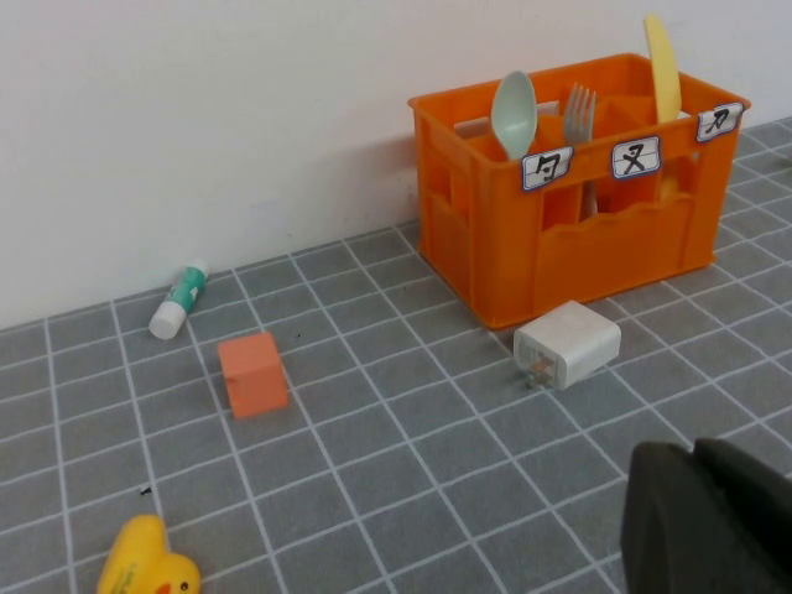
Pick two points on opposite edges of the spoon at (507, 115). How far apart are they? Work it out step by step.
Actual size ≈ 3.2 cm
Endpoints: (490, 115), (536, 115)
Apparent size = 536 - 490 = 46 px
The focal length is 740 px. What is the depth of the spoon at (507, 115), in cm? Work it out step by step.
Distance = focal length · actual size / apparent size = 740 · 3.2 / 46 = 51.5 cm
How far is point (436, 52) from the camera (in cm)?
60.5
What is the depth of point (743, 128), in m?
0.79
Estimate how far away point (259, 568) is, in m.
0.39
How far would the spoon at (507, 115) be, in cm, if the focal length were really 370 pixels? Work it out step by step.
Distance = focal length · actual size / apparent size = 370 · 3.2 / 46 = 25.7 cm
